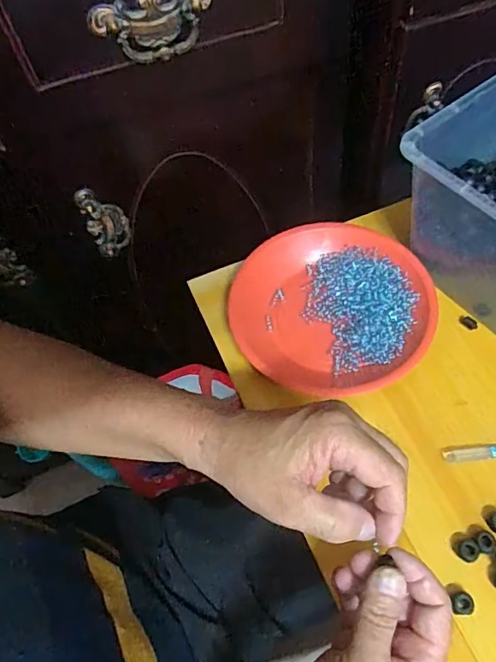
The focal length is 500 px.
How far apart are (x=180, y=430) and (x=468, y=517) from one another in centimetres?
25.4

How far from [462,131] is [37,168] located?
389 millimetres

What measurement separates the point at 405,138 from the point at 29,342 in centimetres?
33.9

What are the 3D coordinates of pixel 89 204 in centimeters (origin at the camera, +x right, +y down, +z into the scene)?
(-15.7, -12.4, 53.3)

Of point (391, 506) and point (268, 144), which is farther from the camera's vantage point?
point (268, 144)

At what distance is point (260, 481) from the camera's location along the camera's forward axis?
0.278 meters

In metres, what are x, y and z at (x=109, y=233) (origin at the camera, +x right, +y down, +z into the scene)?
(-0.146, -0.102, 0.567)

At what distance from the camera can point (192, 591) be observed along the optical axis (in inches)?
16.82

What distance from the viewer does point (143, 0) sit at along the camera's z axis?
0.391 m

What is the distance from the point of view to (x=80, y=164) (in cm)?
49.7

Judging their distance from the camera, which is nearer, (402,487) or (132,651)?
(402,487)

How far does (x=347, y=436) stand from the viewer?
0.915ft

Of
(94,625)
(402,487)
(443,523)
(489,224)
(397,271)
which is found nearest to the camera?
(402,487)

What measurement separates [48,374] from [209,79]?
29.1 centimetres

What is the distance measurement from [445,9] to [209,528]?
20.24 inches

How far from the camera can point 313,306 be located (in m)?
0.509

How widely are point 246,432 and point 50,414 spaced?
141 millimetres

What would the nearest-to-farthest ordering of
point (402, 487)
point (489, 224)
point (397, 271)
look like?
1. point (402, 487)
2. point (489, 224)
3. point (397, 271)

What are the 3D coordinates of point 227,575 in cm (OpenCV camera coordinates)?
(-1.8, 22.3, 43.6)

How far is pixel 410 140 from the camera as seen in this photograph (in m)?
0.427

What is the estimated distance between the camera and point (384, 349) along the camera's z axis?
0.463 metres

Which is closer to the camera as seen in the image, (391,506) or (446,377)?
(391,506)

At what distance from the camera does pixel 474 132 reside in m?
0.468
